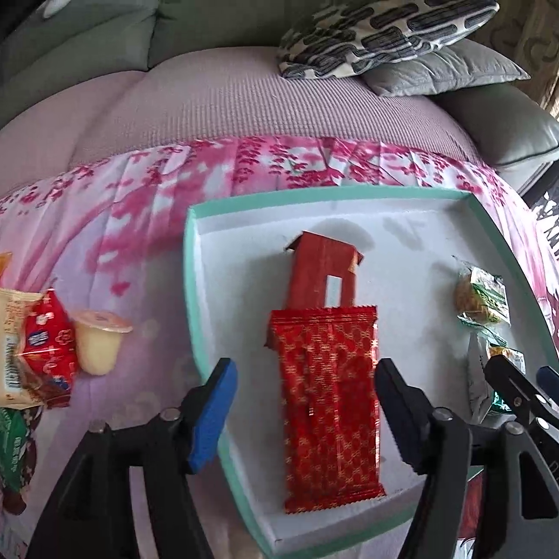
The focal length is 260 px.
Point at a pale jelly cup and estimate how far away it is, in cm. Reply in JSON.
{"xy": [98, 341], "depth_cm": 12.2}
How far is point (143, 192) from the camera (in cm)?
20.3
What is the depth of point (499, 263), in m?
0.226
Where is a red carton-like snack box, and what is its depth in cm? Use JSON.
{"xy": [324, 275], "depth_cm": 16.3}
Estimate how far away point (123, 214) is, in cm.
18.9
